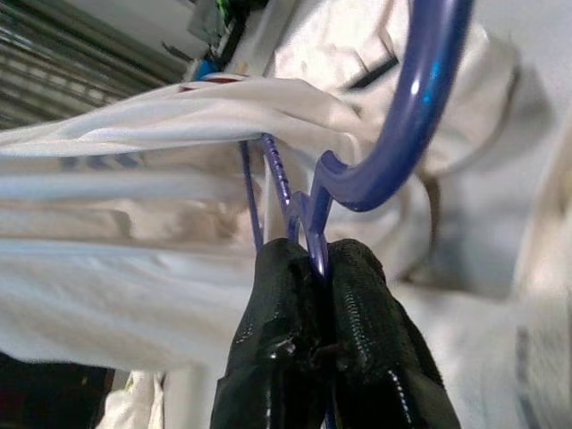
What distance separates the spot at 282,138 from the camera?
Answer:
The camera's distance to the spot at 282,138 comes out to 15.4 cm.
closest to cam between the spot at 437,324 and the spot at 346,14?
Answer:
Comparing the spot at 437,324 and the spot at 346,14, the smaller distance from the camera belongs to the spot at 437,324.
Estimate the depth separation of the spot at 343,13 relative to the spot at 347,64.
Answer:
From the camera, the spot at 343,13 is more distant than the spot at 347,64 by 6.1 cm.
